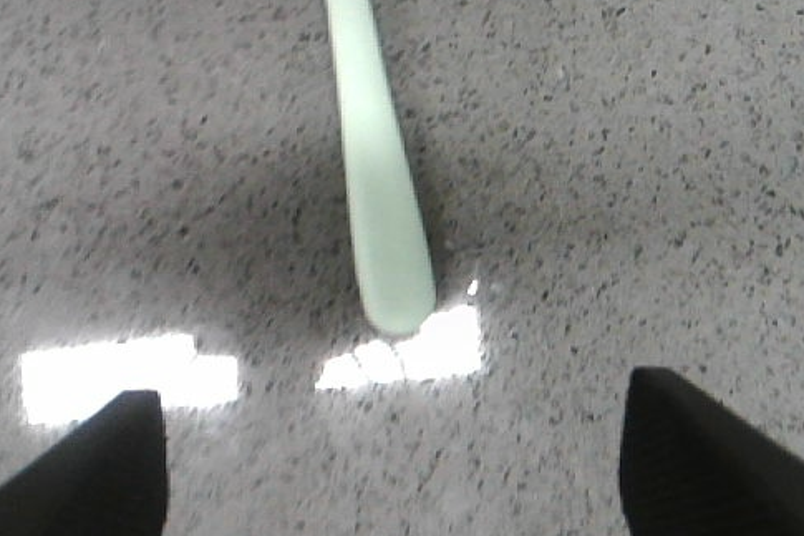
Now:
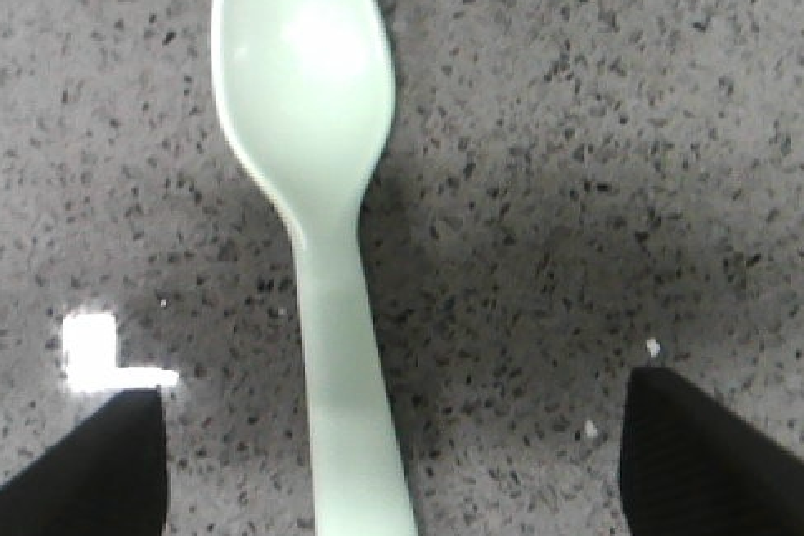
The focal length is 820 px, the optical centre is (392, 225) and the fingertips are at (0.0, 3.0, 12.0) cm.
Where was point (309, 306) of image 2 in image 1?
[339, 36]
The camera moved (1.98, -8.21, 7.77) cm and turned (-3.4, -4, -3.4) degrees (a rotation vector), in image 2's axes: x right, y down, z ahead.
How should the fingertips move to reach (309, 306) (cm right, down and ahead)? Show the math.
In image 1: (339, 36)
Lens distortion: small
Corrected for the turn = (339, 36) rotated by (3.4, 4, 3.4) degrees = (409, -17)
Parallax in y = -17 - 306 = -323 px
Pixels from centre = -17 - 225 = -242 px
Depth = (focal length * move down - pixels from centre * move ahead) / parallax = (820 * (-8.21) - (-242) * 7.77) / (-323) = (-6732.2 - (-1880.34)) / (-323) = -4851.86 / (-323) = 15.0 cm
Right of the camera = (x - centre x) * depth / focal length = (309 - 392) * 15.0 / 820 = -1.5 cm
Down from the camera = (y - centre y) * depth / focal length = (306 - 225) * 15.0 / 820 = 1.5 cm
Offset = (right, down, depth) - fingertips = (-1.5, 1.5, 15.0) - (0.0, 3.0, 12.0) = (-1.5, -1.5, 3.0) cm
Between the fingers? no
